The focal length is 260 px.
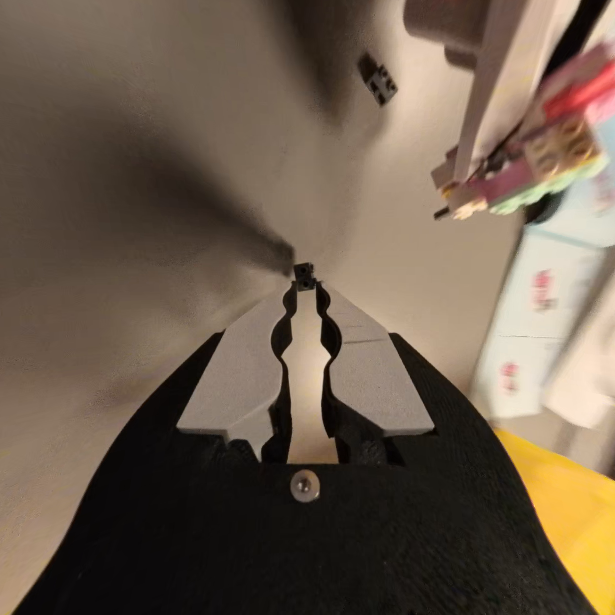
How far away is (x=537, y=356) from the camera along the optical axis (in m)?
0.284

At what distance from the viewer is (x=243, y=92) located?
13.2 cm

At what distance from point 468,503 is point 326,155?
0.166m

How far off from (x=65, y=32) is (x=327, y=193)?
0.429 ft

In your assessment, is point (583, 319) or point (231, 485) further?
point (583, 319)

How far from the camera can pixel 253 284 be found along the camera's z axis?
156 millimetres

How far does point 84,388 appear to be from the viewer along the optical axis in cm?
13.6

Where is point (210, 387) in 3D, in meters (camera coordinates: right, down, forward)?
(-0.028, 0.023, 0.075)

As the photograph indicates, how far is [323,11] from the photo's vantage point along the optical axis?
13.5 centimetres

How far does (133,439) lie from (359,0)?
224 mm

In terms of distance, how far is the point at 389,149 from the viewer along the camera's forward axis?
166 mm

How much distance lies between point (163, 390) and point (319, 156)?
0.476 ft

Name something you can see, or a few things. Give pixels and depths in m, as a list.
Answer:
- small black brick (303,278): 0.152 m

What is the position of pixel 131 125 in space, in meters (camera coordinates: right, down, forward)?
(-0.082, -0.084, 0.119)

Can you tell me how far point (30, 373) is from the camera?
0.127 m

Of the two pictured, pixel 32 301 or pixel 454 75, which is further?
pixel 454 75

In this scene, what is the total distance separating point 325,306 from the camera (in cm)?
11.5

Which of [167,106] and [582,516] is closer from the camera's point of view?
[167,106]
